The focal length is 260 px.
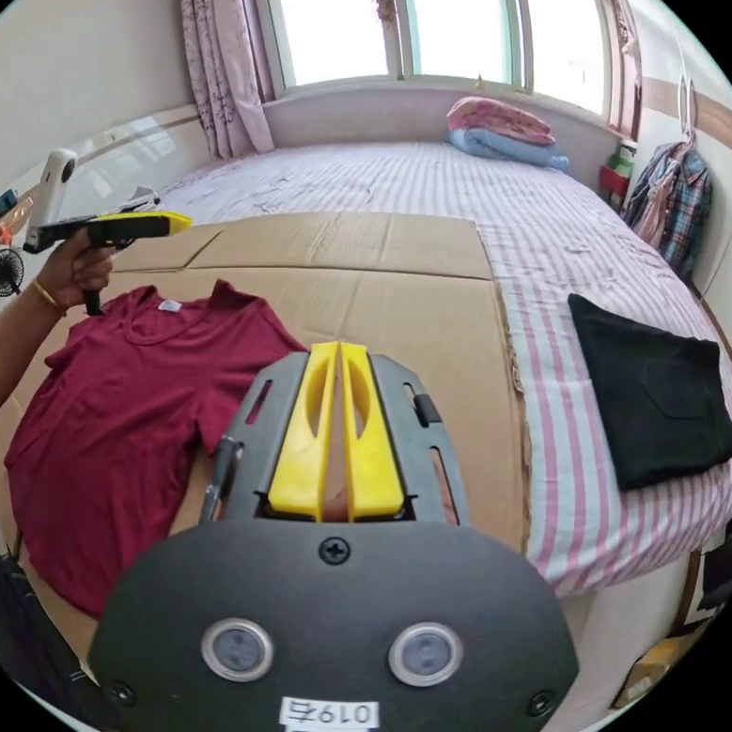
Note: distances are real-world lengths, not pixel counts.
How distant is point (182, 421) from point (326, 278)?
282 millimetres

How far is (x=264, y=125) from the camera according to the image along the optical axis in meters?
1.195

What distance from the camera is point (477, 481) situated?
209mm

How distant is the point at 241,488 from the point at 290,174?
3.919 feet

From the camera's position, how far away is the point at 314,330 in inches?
12.67

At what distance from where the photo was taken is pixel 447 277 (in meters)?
0.375

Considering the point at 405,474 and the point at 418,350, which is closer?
the point at 405,474

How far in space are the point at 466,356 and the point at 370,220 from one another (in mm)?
374

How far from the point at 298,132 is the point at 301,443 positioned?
2014mm

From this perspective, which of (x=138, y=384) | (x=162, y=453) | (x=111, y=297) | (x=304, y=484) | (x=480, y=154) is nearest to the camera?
(x=304, y=484)

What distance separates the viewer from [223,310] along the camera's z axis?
0.345 metres

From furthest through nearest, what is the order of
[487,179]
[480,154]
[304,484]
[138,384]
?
1. [480,154]
2. [487,179]
3. [138,384]
4. [304,484]

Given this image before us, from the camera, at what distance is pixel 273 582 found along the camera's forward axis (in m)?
0.039

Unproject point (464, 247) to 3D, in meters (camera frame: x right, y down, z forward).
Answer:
(0.180, -0.205, 0.427)

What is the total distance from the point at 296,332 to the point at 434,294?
193mm

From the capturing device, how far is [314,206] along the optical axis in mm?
636

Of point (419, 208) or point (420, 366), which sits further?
point (419, 208)

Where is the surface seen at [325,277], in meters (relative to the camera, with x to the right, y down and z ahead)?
(-0.060, -0.136, 0.388)

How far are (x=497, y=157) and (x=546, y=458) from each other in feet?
4.512

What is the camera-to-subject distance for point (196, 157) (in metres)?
1.189

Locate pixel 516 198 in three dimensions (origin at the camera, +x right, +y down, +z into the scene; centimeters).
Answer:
(47.8, -49.2, 64.6)

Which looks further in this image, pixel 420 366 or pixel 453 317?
pixel 453 317

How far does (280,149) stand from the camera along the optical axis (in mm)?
1324
